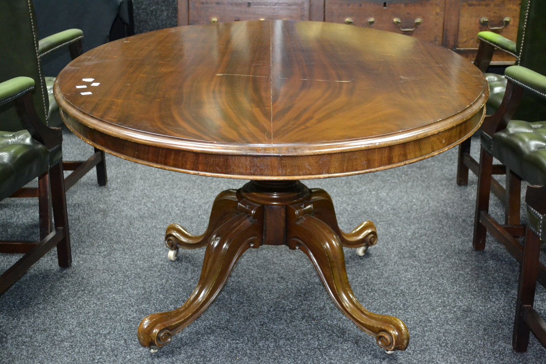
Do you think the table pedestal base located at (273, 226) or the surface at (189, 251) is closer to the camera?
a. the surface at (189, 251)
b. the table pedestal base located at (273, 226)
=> b
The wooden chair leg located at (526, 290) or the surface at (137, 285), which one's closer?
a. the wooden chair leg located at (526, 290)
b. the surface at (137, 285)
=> a
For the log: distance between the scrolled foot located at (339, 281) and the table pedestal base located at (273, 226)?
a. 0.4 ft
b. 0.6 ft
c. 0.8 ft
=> c
